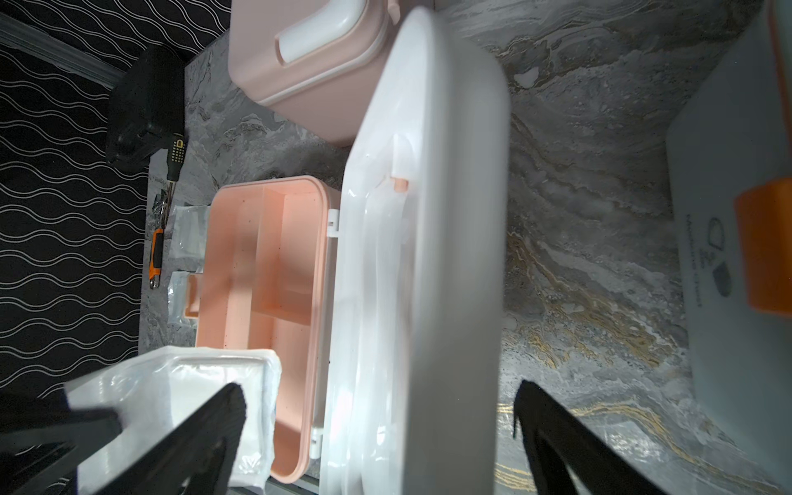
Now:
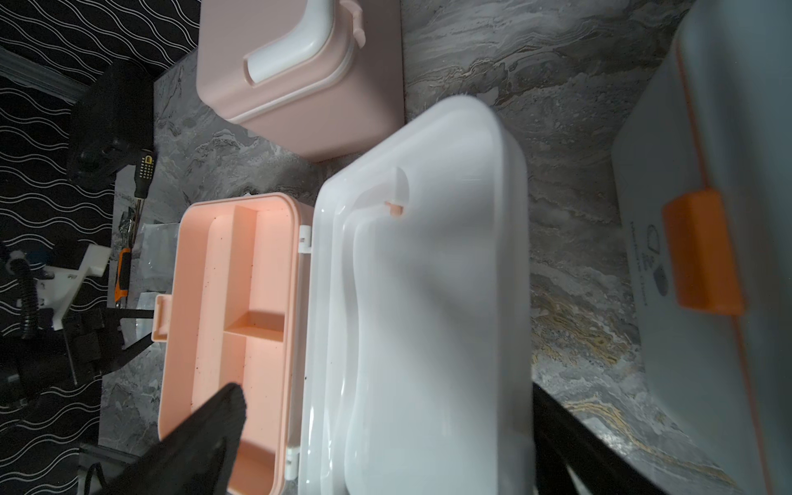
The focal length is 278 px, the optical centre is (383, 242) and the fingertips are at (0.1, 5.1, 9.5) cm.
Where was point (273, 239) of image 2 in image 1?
[300, 222]
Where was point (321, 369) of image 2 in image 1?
[345, 354]
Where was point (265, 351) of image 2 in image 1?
[291, 332]
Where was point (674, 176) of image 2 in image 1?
[753, 162]
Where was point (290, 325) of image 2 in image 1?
[317, 308]
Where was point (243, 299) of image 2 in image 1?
[270, 281]
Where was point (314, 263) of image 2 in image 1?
[341, 247]
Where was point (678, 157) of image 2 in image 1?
[761, 141]
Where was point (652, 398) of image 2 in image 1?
[698, 405]
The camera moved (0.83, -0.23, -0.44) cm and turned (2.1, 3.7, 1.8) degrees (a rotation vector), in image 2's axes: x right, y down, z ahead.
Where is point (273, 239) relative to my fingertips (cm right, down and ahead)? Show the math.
Same point in image 1: (300, 222)
Lens distortion: small
Corrected for the turn = (300, 222) rotated by (-2.1, -3.7, -1.8) degrees = (280, 235)
Disparity in x = 280 − 273 = 7 px, too small to triangulate
Depth by eye ≈ 25.9 cm
Right of the camera = (x − centre x) × depth / focal length = (273 − 383) × 25.9 / 278 = -10.2 cm
Down from the camera = (y − centre y) × depth / focal length = (239 − 242) × 25.9 / 278 = -0.3 cm
From the fingertips = (right, down, depth) − fingertips = (-10.2, -0.3, 25.9) − (0.1, 5.1, 9.5) = (-10.3, -5.4, 16.4) cm
Between the fingers? no
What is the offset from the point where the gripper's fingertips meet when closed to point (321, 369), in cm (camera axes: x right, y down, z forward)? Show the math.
Same point in image 1: (345, 354)
Lens distortion: small, but non-square pixels can throw off triangulation
Depth by eye ≈ 18.9 cm
Right of the camera ≈ -4.2 cm
Down from the camera ≈ 8.1 cm
From the fingertips = (right, down, depth) − fingertips = (-4.2, 8.1, 18.9) − (0.1, 5.1, 9.5) = (-4.3, 3.0, 9.4) cm
Between the fingers? no
